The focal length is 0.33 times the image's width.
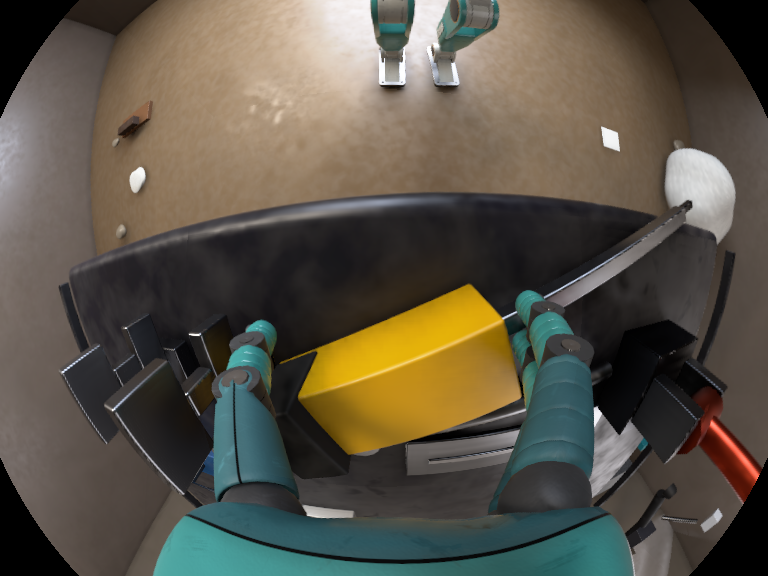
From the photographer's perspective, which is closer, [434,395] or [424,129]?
[434,395]

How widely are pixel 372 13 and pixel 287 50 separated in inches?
25.67

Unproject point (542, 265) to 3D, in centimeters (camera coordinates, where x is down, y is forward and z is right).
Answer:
(-1.4, 13.9, 10.1)

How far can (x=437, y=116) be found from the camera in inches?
30.44

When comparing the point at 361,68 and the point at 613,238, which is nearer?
the point at 613,238

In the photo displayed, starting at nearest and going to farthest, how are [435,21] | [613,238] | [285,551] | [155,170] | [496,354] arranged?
[285,551], [496,354], [613,238], [435,21], [155,170]

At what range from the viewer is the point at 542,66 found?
644 mm

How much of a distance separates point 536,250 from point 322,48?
1.15 meters

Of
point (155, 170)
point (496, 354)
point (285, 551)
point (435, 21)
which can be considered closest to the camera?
point (285, 551)

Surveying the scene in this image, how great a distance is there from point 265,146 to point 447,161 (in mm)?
711

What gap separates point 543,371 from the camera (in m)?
0.06

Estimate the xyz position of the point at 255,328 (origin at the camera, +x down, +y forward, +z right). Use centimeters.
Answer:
(2.1, 11.9, -6.7)

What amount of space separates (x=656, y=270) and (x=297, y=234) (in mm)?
299

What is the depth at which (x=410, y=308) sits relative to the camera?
151 mm

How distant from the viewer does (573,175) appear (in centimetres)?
80.0

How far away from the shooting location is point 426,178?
2.798ft

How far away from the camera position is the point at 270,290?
0.15m

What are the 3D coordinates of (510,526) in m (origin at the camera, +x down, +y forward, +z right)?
(0.034, 0.021, 0.018)

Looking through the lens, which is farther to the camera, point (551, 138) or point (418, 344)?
point (551, 138)

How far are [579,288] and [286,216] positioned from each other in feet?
0.59

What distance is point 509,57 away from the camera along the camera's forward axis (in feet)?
2.13

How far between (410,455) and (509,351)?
0.502ft

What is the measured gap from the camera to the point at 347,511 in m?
0.25
